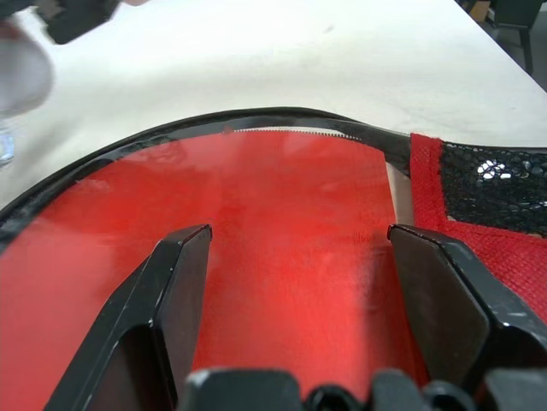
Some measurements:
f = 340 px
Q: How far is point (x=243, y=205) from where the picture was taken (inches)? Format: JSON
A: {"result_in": 5.0}
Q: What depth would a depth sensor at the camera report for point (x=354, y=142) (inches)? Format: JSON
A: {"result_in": 5.6}
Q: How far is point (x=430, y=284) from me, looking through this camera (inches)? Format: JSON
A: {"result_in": 3.0}
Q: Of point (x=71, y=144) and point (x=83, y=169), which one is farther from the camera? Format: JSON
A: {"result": "point (x=71, y=144)"}
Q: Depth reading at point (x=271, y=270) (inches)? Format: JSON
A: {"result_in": 4.2}
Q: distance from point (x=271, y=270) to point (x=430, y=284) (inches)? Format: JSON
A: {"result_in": 1.9}
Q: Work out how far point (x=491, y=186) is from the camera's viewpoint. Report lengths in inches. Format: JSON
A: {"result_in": 4.5}
